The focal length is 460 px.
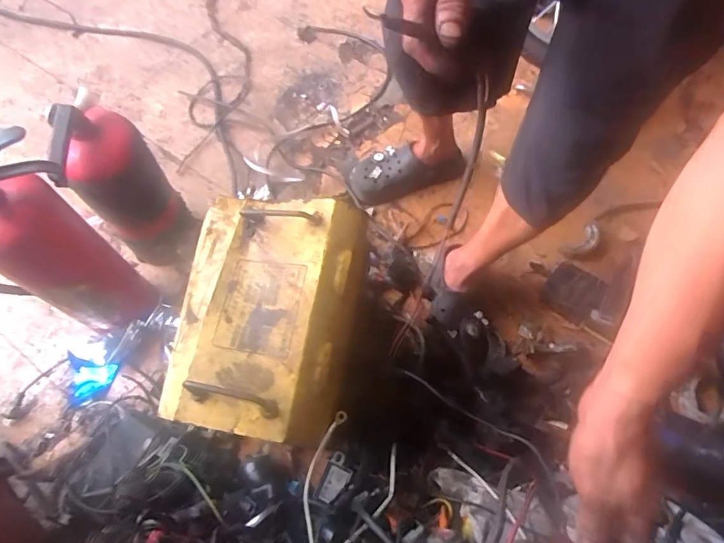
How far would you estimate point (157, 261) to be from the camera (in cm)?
94.3

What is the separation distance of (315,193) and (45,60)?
0.732 metres

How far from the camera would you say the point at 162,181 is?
2.811 ft

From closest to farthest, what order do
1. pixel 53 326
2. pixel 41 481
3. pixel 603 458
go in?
1. pixel 603 458
2. pixel 41 481
3. pixel 53 326

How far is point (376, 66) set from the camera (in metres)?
1.168

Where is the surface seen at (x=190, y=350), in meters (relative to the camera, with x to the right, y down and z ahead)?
(-0.192, 0.089, 0.519)

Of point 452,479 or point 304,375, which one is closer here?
point 304,375

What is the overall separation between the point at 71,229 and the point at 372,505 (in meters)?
0.561

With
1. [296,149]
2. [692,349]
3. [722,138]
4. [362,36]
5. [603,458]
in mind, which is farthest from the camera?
[362,36]

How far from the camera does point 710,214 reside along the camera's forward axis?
0.889 ft

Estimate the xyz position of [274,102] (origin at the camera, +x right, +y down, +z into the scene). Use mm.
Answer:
(-212, -409, 1121)

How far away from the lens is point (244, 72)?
3.757 ft

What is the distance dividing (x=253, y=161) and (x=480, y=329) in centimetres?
59.3

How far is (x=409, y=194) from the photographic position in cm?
100.2

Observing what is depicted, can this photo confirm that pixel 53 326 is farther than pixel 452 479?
Yes

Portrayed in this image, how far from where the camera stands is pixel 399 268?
3.001 feet

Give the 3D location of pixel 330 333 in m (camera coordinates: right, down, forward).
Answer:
(-0.036, 0.070, 0.523)

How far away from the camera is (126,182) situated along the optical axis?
0.802m

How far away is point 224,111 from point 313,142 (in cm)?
21.8

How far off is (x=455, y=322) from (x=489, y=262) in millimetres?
144

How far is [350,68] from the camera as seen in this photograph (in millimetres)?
1170

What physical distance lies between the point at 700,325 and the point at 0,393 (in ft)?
3.384

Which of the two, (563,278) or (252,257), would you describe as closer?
(252,257)
